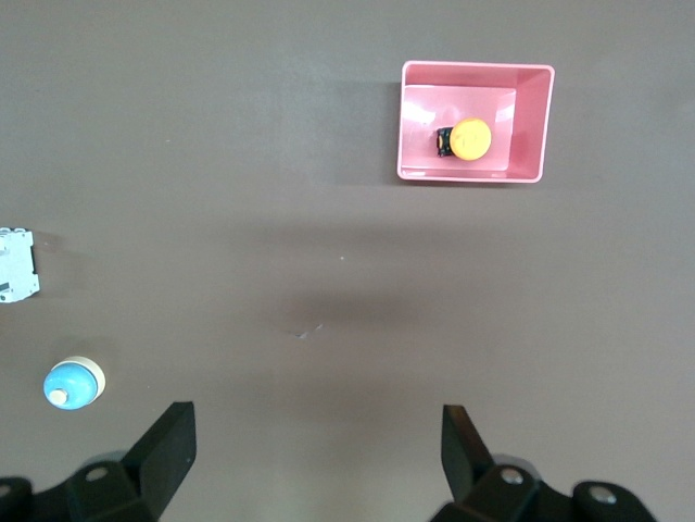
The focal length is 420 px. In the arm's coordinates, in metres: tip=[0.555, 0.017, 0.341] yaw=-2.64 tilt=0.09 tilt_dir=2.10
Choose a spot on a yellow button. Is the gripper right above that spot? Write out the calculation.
Yellow button: pixel (471, 136)
Spot straight below the gripper: (337, 253)
Offset right in the picture ≈ 0.132 m
Offset up in the picture ≈ 0.127 m
Picture right, in the arm's axes = (cos(yaw), sin(yaw)) = (cos(-2.64), sin(-2.64)) = (-0.877, -0.481)
Picture up, in the arm's axes = (-sin(yaw), cos(yaw)) = (0.481, -0.877)
Move = offset right * picture right + offset up * picture up = 0.132 * (-0.877, -0.481) + 0.127 * (0.481, -0.877) = (-0.055, -0.175) m
Target = tip + move = (0.555, 0.017) + (-0.055, -0.175) = (0.500, -0.158) m
Distance to move = sqrt((-0.055)^2 + (-0.175)^2) = 0.183 m
Lined up (within 0.02 m)? 0.183 >= 0.02, so no
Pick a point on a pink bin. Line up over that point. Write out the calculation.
Pink bin: pixel (442, 92)
Spot straight below the gripper: (337, 253)
Offset right in the picture ≈ 0.119 m
Offset up in the picture ≈ 0.180 m
Picture right, in the arm's axes = (cos(yaw), sin(yaw)) = (cos(-2.64), sin(-2.64)) = (-0.877, -0.481)
Picture up, in the arm's axes = (-sin(yaw), cos(yaw)) = (0.481, -0.877)
Move = offset right * picture right + offset up * picture up = 0.119 * (-0.877, -0.481) + 0.180 * (0.481, -0.877) = (-0.018, -0.215) m
Target = tip + move = (0.555, 0.017) + (-0.018, -0.215) = (0.537, -0.198) m
Distance to move = sqrt((-0.018)^2 + (-0.215)^2) = 0.216 m
Lined up to begin with (within 0.02 m)? 0.216 >= 0.02, so no
